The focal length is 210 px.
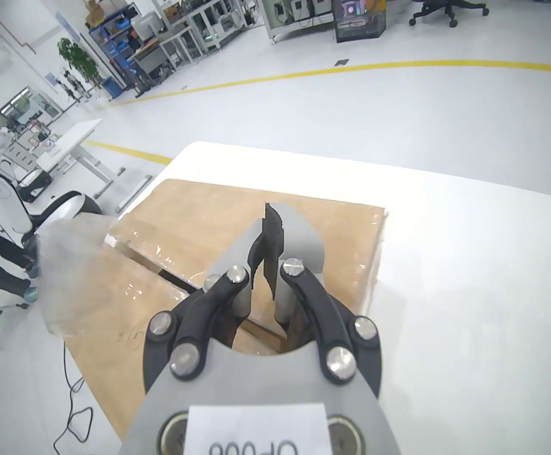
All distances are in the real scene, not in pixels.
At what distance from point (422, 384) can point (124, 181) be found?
276.0 centimetres

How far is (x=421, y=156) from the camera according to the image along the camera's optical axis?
1.048 meters

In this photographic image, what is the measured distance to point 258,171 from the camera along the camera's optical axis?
0.510 m

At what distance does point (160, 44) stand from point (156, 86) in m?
0.859

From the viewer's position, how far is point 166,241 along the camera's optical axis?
229 mm

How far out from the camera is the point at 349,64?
1824mm

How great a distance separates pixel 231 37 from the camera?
4.116m

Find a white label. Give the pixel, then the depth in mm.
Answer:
[255, 427], 47 mm

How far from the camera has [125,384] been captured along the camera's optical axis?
15.9 centimetres

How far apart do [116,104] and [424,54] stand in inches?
239.39

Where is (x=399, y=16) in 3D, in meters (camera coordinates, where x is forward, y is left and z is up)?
(2.024, -1.516, 2.276)

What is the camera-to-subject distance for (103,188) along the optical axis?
7.539 ft

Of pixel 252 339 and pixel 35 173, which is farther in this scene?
pixel 35 173

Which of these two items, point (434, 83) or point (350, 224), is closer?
point (350, 224)

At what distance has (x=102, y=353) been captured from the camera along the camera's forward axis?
0.185m

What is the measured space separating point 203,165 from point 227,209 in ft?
1.501

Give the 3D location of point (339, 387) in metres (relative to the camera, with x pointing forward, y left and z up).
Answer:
(0.053, -0.020, -0.045)

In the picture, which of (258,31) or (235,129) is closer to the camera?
(235,129)
